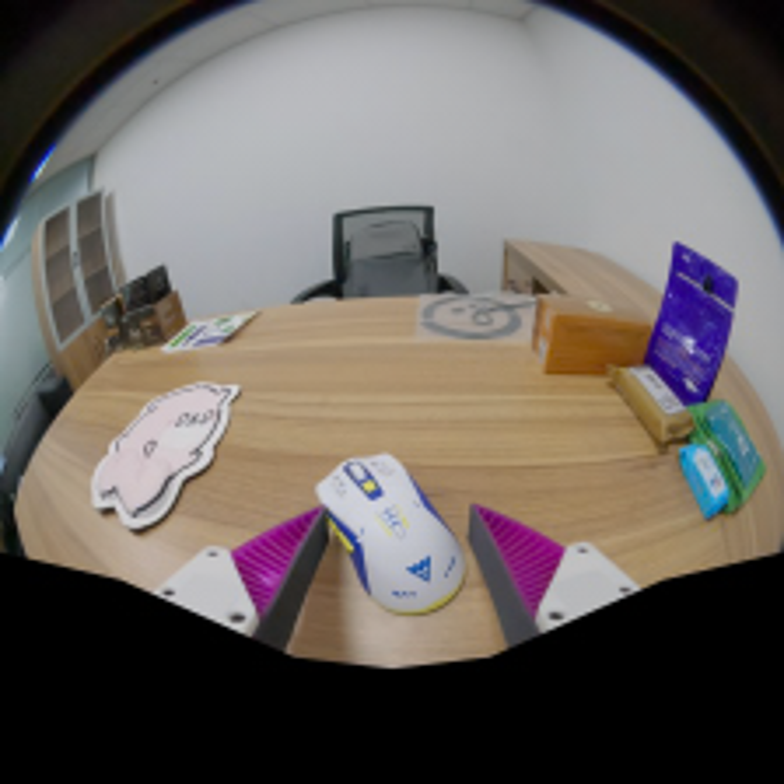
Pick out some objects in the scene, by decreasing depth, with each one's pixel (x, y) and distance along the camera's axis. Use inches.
- black office chair: [379, 250], 40.9 in
- brown cardboard box: [169, 313], 21.1 in
- colorful paper card: [211, 330], 20.9 in
- gray transparent mat: [509, 316], 17.7 in
- brown cardboard box: [572, 334], 11.3 in
- pink cartoon mouse pad: [176, 435], 11.0 in
- white computer mouse: [400, 547], 6.0 in

